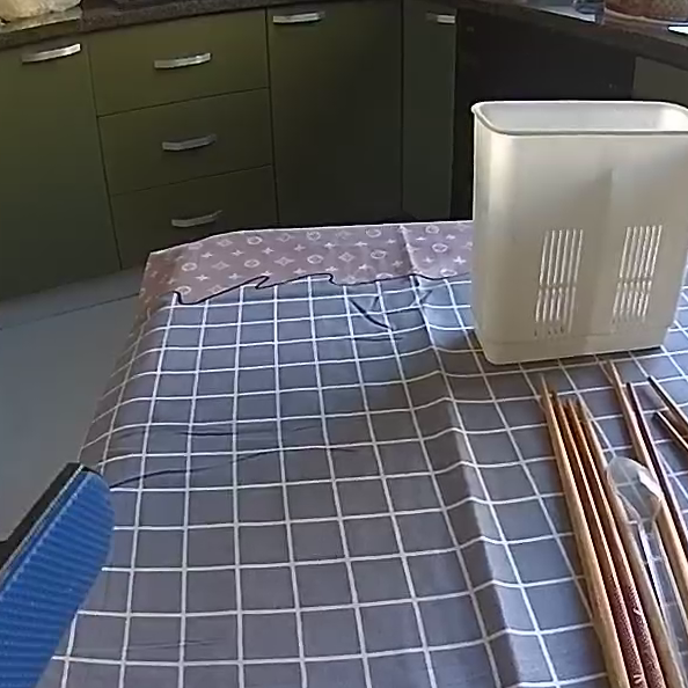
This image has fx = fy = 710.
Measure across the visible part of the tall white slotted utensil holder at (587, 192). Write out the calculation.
Real size ≈ 16.4 cm
Edge pixels: (593, 101), (593, 353)
Size in the image = 353 − 101 = 252 px
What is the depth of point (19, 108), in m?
1.529
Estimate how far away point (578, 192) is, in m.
0.399
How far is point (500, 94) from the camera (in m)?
1.621
